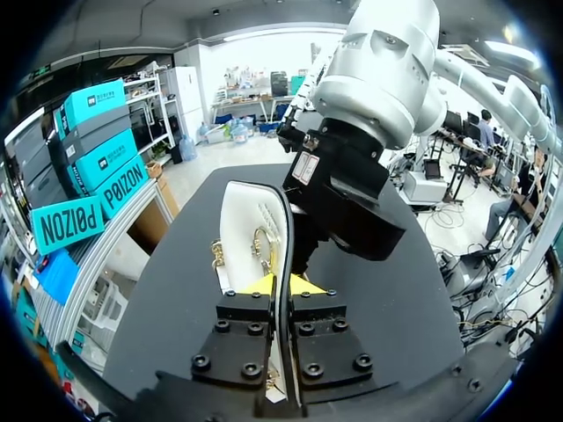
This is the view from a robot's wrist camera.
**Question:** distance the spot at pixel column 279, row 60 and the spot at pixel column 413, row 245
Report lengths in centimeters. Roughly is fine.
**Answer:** approx. 491 cm

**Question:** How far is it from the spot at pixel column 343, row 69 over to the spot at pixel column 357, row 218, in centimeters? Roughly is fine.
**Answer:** approx. 12 cm

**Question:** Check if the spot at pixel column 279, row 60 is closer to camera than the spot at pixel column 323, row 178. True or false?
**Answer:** false

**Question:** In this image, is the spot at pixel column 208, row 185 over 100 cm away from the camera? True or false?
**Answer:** false

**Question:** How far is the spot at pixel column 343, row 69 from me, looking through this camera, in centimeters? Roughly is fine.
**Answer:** approx. 11 cm

